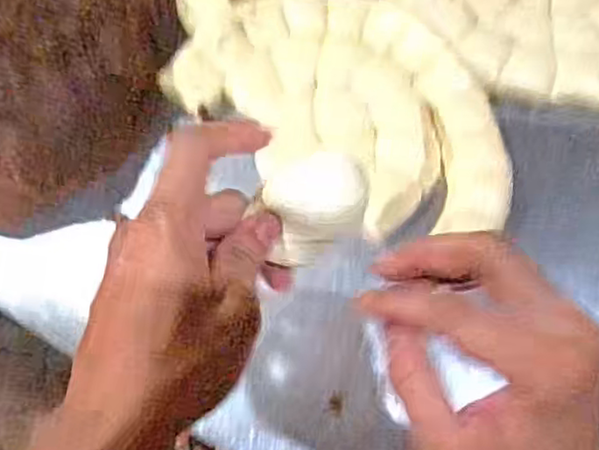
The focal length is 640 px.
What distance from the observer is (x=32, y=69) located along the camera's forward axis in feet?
1.772

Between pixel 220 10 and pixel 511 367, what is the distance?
1.594 feet

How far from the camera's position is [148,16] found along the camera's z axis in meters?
0.612

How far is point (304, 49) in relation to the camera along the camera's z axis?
0.606 meters

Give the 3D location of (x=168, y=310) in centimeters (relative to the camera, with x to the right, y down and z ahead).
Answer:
(-4.9, 3.3, 24.7)

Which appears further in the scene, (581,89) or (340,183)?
(581,89)

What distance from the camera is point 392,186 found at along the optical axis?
21.92 inches

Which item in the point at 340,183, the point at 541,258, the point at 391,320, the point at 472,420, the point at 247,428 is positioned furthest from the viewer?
the point at 541,258

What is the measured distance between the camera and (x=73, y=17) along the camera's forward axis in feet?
1.870

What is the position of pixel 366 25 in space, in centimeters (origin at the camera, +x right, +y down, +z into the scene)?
(6.5, -18.6, 60.8)

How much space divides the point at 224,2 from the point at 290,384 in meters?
0.361

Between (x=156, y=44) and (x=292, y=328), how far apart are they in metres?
0.291

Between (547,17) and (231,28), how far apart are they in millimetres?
302

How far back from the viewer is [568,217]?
1.875 feet

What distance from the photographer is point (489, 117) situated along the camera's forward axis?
1.859 ft

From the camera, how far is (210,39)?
0.611 m

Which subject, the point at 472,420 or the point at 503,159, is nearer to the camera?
the point at 472,420

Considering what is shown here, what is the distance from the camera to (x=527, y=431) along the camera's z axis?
23.2 centimetres

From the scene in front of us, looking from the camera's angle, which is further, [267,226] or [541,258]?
[541,258]

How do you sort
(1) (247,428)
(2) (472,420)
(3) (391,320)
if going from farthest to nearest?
(1) (247,428), (3) (391,320), (2) (472,420)

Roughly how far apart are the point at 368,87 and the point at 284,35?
0.096 m

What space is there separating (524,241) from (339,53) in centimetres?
24.4

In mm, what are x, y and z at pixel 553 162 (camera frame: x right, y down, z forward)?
(236, -56, 581)
